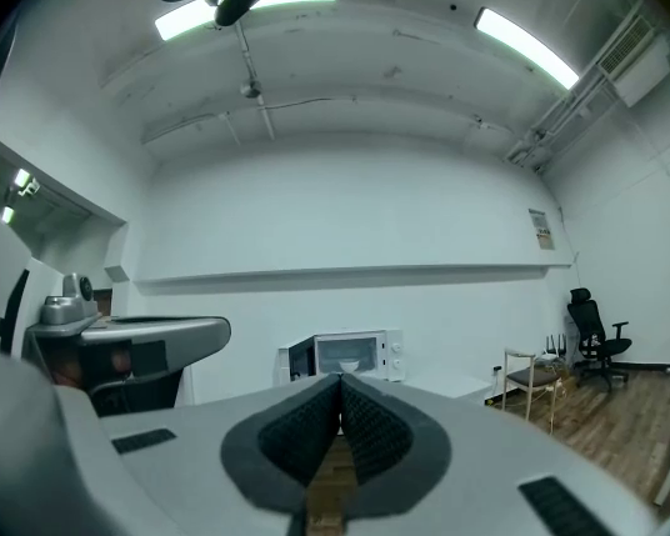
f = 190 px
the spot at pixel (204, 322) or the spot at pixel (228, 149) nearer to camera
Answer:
The spot at pixel (204, 322)
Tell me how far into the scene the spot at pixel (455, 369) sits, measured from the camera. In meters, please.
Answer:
1.36 m
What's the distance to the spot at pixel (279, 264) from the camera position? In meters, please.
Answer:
1.44 m
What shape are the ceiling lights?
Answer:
The ceiling lights are long, narrow rectangles.
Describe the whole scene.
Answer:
The view looks past a dark-edged gripper into a white-walled room with bright ceiling lights and exposed pipes. A white appliance with an open door stands near the far wall, and part of a grey and black machine is on the left. On the right, a black office chair and a smaller chair stand on a wood-look floor.
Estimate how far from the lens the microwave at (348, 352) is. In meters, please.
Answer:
0.79 m
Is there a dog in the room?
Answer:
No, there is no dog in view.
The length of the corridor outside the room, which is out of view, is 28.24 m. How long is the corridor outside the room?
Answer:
28.24 m
